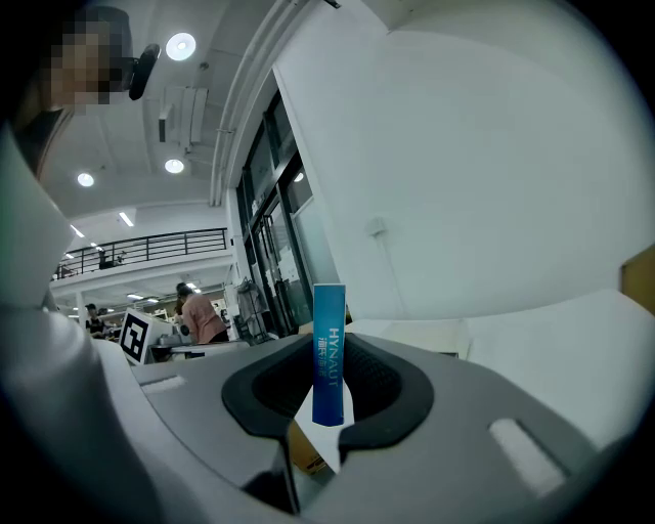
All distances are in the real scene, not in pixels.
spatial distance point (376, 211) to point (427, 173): 32 centimeters
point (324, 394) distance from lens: 9 centimeters
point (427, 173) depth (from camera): 55 centimeters
